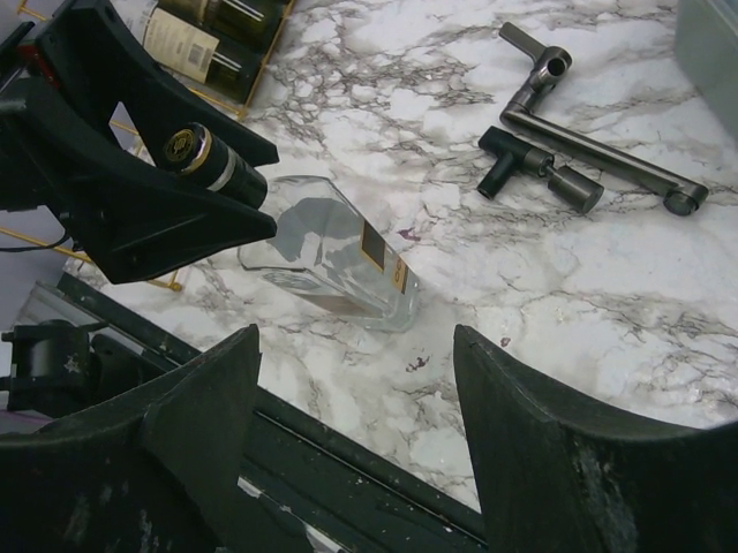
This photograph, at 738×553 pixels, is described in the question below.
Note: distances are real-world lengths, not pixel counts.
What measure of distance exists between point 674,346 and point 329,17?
1.908ft

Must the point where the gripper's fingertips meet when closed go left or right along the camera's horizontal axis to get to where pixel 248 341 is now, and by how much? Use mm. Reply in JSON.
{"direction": "left", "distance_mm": 32}

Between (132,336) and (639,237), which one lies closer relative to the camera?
(639,237)

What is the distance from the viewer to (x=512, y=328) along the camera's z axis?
15.82 inches

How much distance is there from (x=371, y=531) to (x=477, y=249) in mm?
275

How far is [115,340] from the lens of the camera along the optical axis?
1.938ft

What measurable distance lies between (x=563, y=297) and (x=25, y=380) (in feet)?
1.62

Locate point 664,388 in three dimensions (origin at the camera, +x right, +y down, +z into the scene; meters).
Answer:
(0.225, 0.084, 0.343)

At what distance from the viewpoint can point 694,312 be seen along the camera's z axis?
35.1 centimetres

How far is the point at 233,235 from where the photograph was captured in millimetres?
237

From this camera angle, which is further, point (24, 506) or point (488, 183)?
point (488, 183)

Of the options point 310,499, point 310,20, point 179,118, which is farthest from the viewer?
point 310,20

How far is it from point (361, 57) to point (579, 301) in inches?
16.04

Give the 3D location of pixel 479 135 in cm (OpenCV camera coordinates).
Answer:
(11.2, -15.2, 47.4)

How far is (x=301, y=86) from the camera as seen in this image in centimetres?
60.2

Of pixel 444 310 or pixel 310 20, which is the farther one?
pixel 310 20

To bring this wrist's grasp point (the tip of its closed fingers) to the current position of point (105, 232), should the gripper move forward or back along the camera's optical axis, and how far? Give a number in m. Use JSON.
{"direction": "forward", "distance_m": 0.064}

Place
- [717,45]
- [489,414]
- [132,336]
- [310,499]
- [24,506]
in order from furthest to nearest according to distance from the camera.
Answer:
[132,336], [310,499], [717,45], [489,414], [24,506]

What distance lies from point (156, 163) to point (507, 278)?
11.90 inches

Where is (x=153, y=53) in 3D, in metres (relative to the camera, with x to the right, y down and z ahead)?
(-0.270, -0.280, 0.552)

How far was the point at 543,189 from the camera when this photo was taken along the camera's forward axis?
0.43 metres

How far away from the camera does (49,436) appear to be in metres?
0.07

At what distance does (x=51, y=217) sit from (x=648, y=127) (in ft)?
2.62

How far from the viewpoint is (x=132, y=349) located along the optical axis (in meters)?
0.58

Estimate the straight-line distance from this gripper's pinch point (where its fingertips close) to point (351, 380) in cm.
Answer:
30.9

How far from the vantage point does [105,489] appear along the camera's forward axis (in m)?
0.07

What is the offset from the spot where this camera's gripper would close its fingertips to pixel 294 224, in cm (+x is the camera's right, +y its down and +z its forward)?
(-4.1, -5.3, 12.4)
